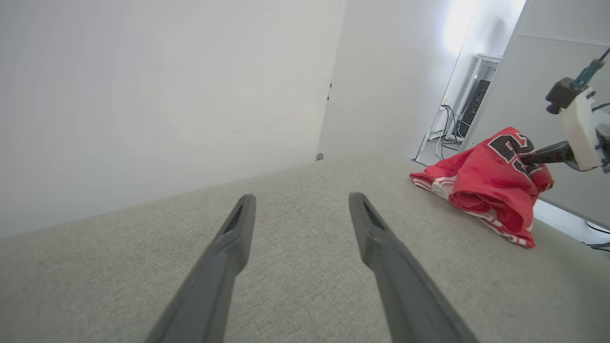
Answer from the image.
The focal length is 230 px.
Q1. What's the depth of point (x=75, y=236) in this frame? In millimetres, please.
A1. Approximately 212 mm

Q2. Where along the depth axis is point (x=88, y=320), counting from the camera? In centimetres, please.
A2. Approximately 14.7 cm

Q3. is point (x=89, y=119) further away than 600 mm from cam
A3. No

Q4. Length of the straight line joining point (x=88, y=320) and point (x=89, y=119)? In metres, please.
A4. Approximately 0.274 m

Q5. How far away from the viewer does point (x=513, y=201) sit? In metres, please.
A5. Approximately 0.292 m

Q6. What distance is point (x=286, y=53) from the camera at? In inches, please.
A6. Approximately 18.9 in

